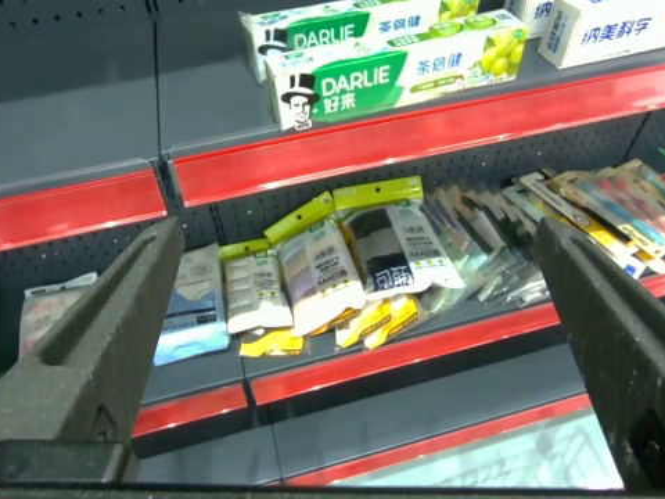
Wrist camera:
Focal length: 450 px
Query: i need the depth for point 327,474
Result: 95.2 centimetres
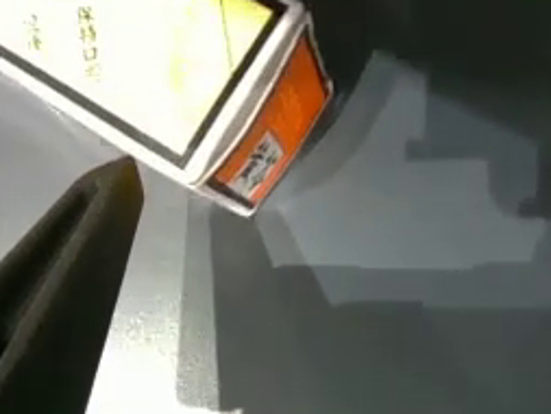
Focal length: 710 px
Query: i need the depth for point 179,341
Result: 16.1 centimetres
